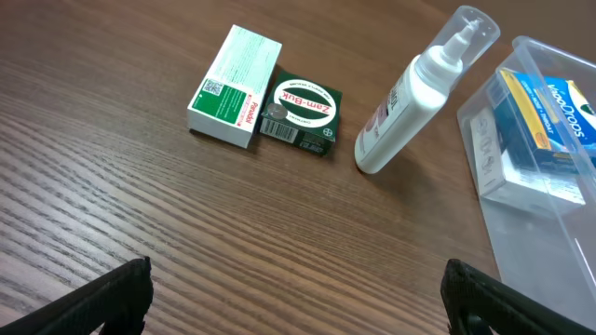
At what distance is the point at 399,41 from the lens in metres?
0.421

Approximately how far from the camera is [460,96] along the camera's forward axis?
0.394m

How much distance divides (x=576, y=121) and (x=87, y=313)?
0.367 m

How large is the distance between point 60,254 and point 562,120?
34.9cm

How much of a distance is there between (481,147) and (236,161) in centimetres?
25.7

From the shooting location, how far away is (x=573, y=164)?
223mm

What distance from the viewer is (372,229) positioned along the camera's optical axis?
246mm

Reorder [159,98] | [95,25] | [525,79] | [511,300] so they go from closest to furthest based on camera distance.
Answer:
[511,300] < [159,98] < [95,25] < [525,79]

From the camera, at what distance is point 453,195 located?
29.4 centimetres

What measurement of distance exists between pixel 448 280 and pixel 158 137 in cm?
21.6

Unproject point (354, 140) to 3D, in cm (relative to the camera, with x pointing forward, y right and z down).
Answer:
(29.3, 5.4, -2.7)

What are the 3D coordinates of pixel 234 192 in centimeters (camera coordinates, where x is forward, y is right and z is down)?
(22.7, -4.8, 1.8)

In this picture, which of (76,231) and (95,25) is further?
(95,25)

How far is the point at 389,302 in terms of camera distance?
21.8 centimetres

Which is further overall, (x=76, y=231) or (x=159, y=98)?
(x=159, y=98)

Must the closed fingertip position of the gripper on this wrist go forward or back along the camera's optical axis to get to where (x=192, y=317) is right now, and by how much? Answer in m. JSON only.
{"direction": "forward", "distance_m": 0.082}

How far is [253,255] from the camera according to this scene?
0.207 metres

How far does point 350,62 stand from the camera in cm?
35.9

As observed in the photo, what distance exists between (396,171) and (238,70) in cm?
17.1

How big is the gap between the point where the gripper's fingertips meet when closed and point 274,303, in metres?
0.114

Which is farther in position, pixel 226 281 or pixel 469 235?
pixel 469 235

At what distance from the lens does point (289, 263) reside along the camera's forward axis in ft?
0.693

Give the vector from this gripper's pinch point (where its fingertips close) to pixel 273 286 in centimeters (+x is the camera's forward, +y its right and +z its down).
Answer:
(10.5, -1.6, 4.5)

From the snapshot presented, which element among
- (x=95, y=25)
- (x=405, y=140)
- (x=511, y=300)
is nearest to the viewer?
(x=511, y=300)

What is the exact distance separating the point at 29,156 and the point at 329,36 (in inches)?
12.62

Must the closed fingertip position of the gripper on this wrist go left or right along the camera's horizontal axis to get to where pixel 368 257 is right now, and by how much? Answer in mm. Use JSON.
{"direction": "right", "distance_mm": 55}

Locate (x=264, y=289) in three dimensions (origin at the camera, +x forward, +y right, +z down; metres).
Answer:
(0.197, -0.022, 0.080)
